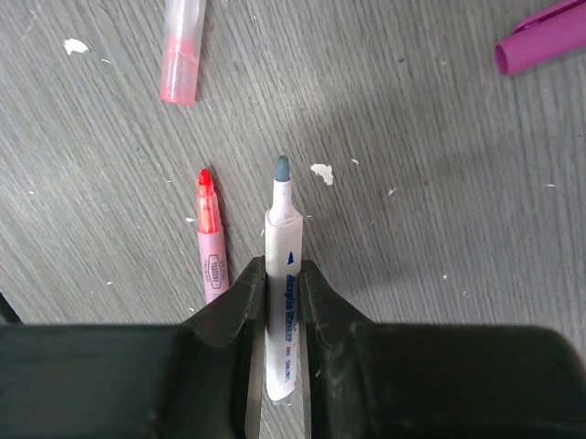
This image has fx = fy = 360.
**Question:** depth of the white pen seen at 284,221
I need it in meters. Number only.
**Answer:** 0.116

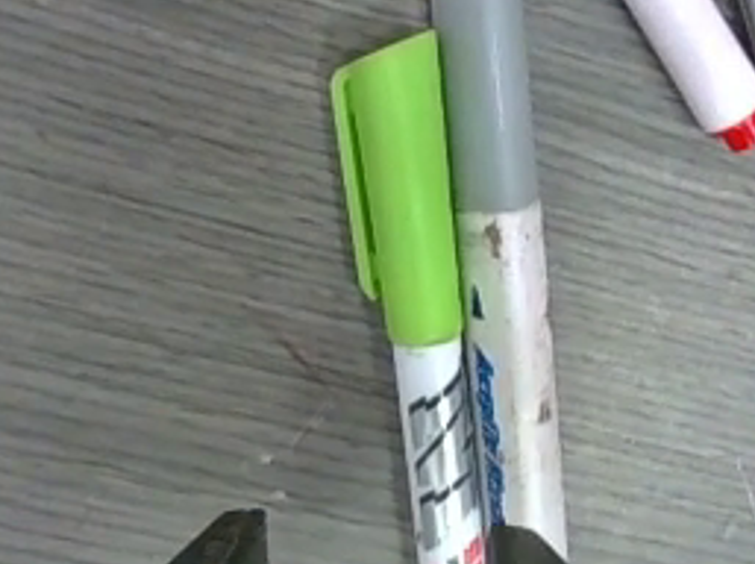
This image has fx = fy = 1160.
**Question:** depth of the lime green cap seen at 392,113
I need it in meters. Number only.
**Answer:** 0.151

